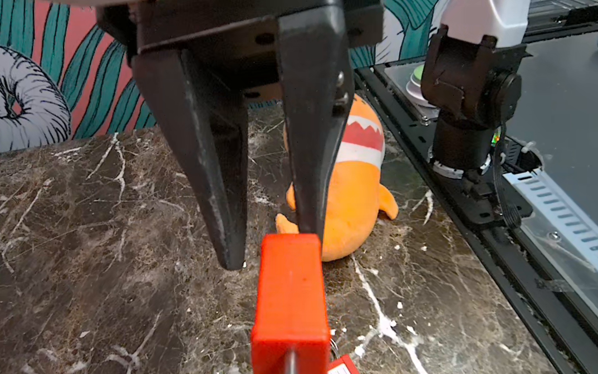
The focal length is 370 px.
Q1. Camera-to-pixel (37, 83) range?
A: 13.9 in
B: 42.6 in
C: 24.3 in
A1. C

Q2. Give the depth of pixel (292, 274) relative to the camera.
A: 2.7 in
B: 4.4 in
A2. B

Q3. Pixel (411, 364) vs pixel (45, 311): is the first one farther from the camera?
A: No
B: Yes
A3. A

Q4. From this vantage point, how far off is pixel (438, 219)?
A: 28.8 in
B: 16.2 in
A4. B

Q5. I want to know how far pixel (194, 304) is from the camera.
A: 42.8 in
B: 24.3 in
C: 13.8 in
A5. C

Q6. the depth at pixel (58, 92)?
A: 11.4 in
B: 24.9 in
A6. B

